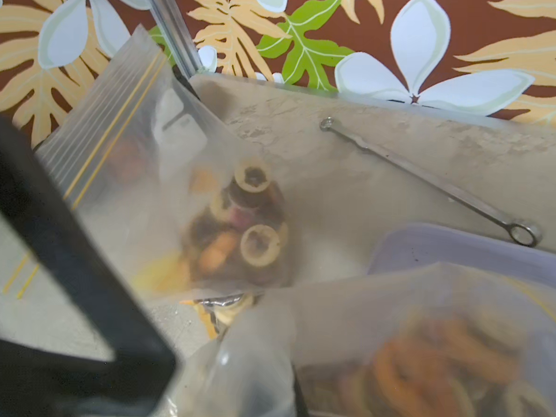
* **the thin wrench at (x=430, y=183) distance from viewpoint:** 0.288 m.
* **far object the spot at pixel (x=270, y=178) vs the spot at pixel (x=18, y=189):** The spot at pixel (x=270, y=178).
* **3D dist the spot at pixel (x=379, y=209) to the spot at pixel (x=514, y=235):** 0.098 m.
* **true distance the spot at pixel (x=161, y=35) to the thin wrench at (x=430, y=183):** 0.579 m.
* **the spot at pixel (x=379, y=209) vs the spot at pixel (x=161, y=35) nearer:** The spot at pixel (x=379, y=209).
* **depth reading for the spot at pixel (x=514, y=235):** 0.236 m.
